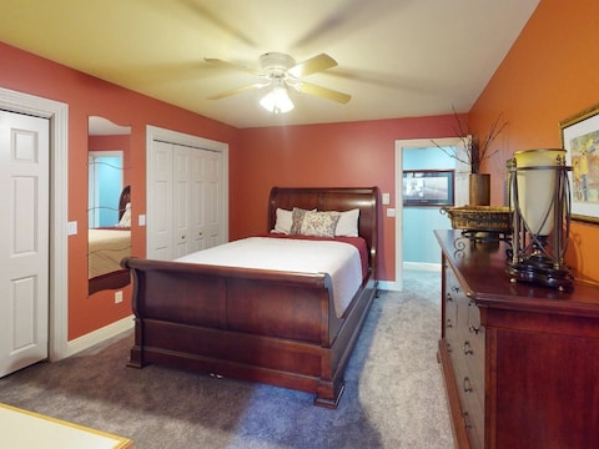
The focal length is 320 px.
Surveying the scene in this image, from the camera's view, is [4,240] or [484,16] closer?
[484,16]

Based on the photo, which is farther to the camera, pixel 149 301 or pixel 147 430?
pixel 149 301

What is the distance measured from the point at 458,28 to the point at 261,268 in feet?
6.73

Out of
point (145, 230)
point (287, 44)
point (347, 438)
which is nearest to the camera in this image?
point (347, 438)

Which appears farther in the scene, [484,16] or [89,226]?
[89,226]

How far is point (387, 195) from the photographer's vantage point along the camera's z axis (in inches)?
170

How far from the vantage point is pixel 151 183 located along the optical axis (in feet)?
12.4

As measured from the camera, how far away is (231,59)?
2.66 m

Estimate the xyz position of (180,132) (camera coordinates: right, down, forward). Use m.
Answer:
(-1.42, -1.12, 4.11)

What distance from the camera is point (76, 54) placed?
2674mm

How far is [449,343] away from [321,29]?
2244 mm

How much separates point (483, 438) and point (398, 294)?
326cm

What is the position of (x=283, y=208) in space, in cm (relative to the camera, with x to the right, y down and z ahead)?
(-20, -23, 476)

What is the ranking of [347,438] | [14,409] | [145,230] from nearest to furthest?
[14,409] < [347,438] < [145,230]

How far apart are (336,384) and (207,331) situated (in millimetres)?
979

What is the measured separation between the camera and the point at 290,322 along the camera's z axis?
2.15 meters

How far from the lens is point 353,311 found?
2.74 m

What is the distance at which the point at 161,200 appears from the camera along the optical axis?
12.9ft

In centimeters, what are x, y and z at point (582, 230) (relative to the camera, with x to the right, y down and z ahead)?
(119, 2, 120)

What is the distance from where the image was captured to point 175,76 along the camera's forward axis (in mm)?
3084

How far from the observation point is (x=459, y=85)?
9.64ft

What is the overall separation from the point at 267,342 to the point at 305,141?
3.30 m

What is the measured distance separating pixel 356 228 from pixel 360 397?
2363mm
